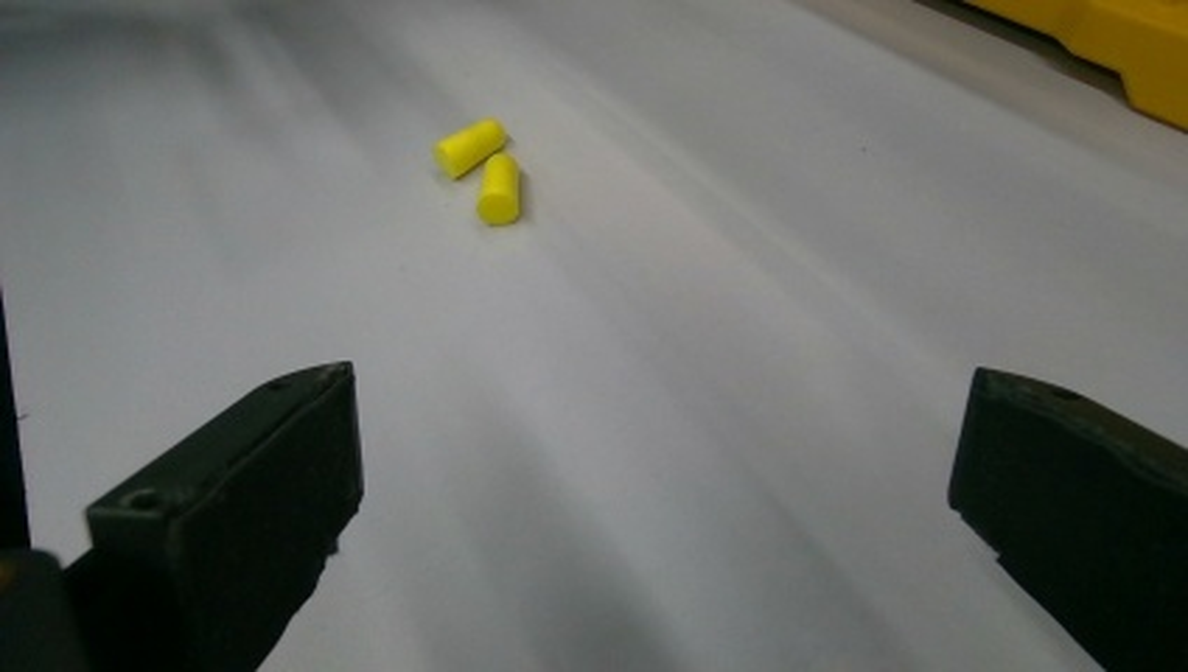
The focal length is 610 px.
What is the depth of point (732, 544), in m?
0.125
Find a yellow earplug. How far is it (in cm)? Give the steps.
Position in the image: (463, 147)
Edge pixels: (441, 164), (499, 125)
Size in pixels = sqrt((499 - 441)^2 + (164 - 125)^2) = 70 px
Physical size ≈ 2.4 cm
Depth = focal length * physical size / size in pixels = 610 * 2.4 / 70 = 20.9 cm
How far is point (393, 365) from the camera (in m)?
0.163
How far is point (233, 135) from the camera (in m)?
0.235
